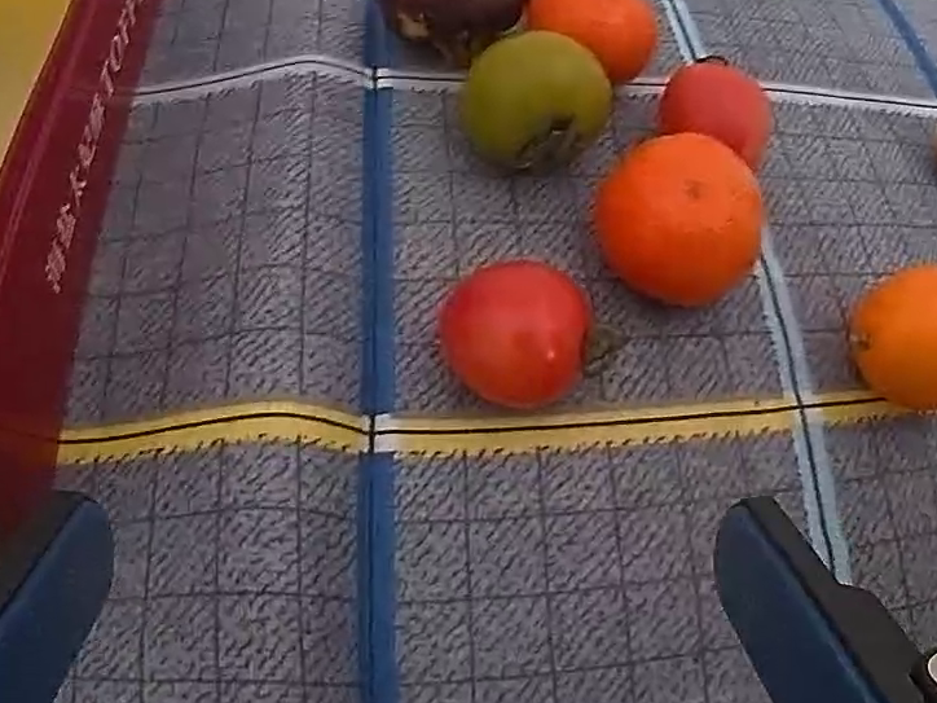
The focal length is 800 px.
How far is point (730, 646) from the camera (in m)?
0.145
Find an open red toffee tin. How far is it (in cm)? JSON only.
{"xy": [74, 231], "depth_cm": 17.8}
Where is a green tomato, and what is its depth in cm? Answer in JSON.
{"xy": [536, 101], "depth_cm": 18.7}
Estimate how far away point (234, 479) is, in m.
0.154
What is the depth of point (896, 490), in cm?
16.3
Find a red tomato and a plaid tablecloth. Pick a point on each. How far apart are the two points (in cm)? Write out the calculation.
Red tomato: pixel (514, 334), depth ≈ 15.7 cm
Plaid tablecloth: pixel (281, 697), depth ≈ 12.7 cm
Gap across the image ≈ 7.8 cm
Depth gap = 15.7 - 12.7 = 3.0 cm
Distance = √(gap across the image² + depth gap²) = √(7.8² + 3.0²) = 8.4 cm
